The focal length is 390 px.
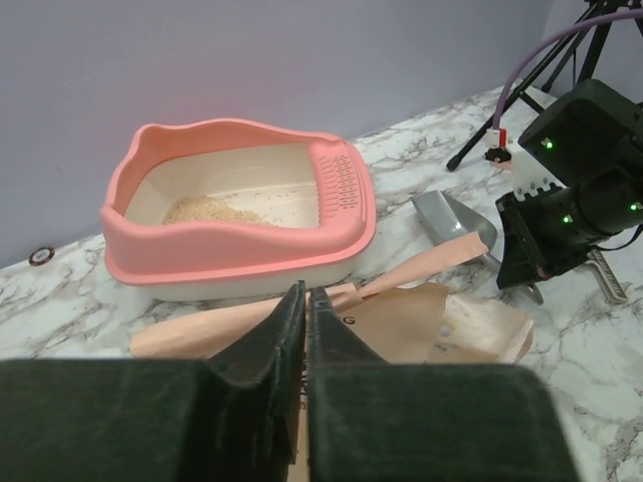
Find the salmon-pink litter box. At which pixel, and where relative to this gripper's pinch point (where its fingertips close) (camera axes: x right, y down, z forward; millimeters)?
(241, 239), offset (-89, -26, 305)

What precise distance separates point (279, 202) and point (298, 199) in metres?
0.033

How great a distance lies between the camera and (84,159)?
602mm

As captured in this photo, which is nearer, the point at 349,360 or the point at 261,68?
the point at 349,360

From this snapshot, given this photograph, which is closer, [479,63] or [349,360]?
[349,360]

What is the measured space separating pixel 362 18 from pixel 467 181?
1.068ft

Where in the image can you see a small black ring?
[39,254]

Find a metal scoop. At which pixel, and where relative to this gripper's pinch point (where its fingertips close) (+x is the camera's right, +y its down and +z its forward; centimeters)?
(457, 220), offset (19.2, -5.4, 39.9)

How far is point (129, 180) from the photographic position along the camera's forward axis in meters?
0.566

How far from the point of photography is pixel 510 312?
0.955 feet

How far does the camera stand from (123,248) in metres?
0.459

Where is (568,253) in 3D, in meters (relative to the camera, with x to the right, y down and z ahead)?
(0.253, 0.008, 0.405)

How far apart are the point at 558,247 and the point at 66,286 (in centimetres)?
66.8

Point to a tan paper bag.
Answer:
[417,331]

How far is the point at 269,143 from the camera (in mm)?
645

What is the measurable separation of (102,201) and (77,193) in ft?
0.126

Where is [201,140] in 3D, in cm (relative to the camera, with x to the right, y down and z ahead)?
(-19.7, -17.0, 63.0)

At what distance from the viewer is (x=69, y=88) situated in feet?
1.758

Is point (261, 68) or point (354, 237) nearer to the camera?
point (354, 237)

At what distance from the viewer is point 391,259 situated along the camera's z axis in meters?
0.572

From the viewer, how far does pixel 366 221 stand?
0.507 m
